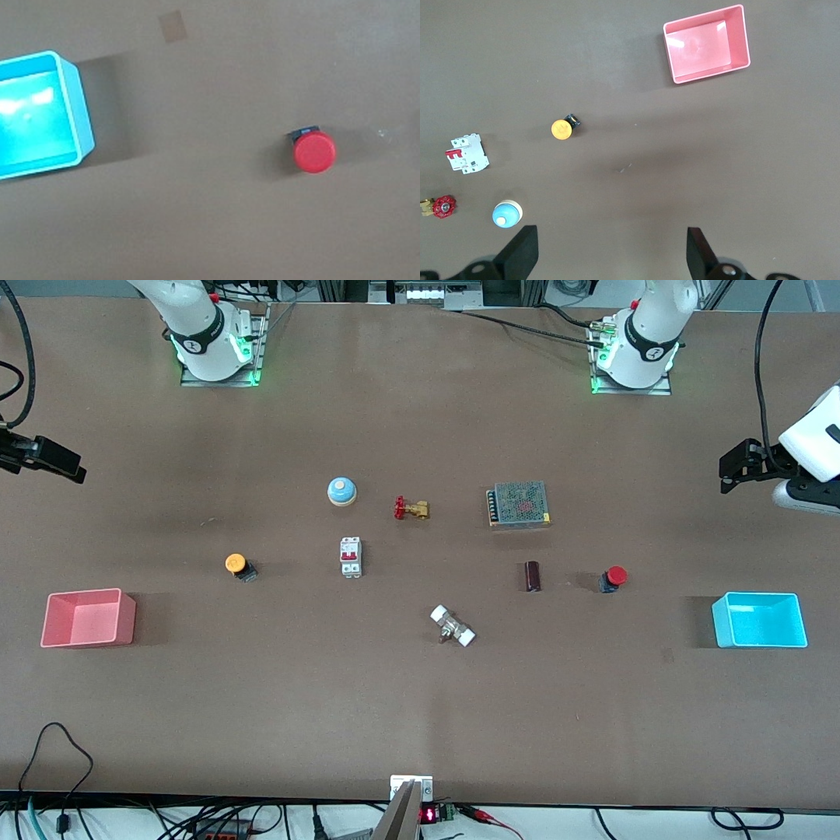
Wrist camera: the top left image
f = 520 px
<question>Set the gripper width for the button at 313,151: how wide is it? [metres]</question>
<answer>0.041 m</answer>
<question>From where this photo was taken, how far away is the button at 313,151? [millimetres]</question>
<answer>481 mm</answer>
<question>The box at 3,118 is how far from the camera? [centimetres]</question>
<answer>55.6 cm</answer>
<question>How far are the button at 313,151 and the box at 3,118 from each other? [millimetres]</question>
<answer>334 mm</answer>
